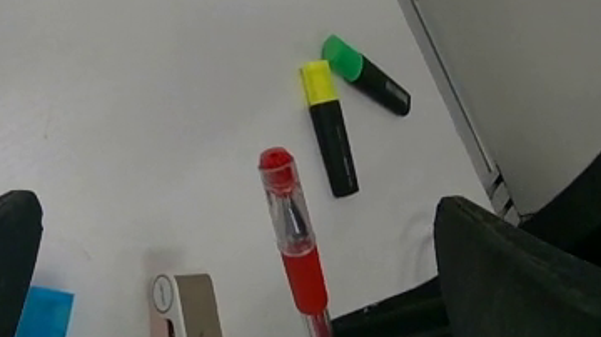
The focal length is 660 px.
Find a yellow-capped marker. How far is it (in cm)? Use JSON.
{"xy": [324, 109], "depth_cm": 49.0}
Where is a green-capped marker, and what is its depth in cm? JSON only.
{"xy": [348, 62], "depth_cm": 52.0}
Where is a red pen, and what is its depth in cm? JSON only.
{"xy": [294, 237], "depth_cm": 17.5}
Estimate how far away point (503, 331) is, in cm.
10.7
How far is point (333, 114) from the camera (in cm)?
49.2
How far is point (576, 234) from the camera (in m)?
0.179
